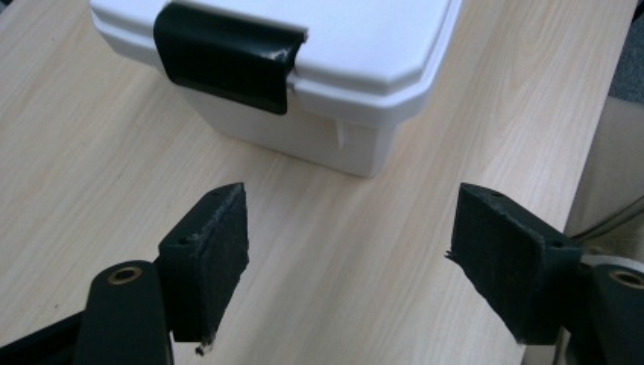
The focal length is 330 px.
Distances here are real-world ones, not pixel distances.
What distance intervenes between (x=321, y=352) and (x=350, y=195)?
0.117 m

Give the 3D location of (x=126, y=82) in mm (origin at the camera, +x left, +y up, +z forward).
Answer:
(194, 99, 326)

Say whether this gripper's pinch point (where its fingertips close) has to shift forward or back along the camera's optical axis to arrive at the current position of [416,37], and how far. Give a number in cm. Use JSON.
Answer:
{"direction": "forward", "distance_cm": 2.2}

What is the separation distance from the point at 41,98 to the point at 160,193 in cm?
18.0

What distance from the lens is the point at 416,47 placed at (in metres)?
0.134

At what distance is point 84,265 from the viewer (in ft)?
0.883

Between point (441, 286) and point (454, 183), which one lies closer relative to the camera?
point (441, 286)

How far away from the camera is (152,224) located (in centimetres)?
27.5

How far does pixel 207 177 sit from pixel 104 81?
0.162 m

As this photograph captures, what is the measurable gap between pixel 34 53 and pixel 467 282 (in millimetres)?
479

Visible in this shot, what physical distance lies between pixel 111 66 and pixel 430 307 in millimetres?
373

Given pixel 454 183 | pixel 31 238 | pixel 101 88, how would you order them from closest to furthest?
1. pixel 454 183
2. pixel 31 238
3. pixel 101 88

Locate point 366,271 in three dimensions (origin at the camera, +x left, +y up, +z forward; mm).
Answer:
(-33, -66, 247)

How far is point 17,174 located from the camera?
1.005 ft

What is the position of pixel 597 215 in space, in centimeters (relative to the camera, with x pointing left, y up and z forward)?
(-30.2, -3.5, 35.8)

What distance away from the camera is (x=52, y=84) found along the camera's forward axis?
0.336 m

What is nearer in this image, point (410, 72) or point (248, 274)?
point (410, 72)

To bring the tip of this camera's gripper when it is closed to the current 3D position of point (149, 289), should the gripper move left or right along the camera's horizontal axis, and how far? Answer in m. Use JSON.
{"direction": "left", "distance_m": 0.042}

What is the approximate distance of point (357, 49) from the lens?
0.136 meters

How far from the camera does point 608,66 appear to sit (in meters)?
0.282

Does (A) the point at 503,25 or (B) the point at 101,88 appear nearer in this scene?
(A) the point at 503,25

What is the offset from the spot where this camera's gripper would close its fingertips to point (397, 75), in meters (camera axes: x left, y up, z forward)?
(-0.020, 0.050, 0.017)

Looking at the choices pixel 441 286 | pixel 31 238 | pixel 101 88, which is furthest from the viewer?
pixel 101 88

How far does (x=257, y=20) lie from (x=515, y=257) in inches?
5.32

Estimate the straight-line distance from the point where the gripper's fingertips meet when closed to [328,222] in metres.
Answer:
0.150

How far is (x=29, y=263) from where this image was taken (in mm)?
275

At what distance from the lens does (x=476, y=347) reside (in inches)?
8.84
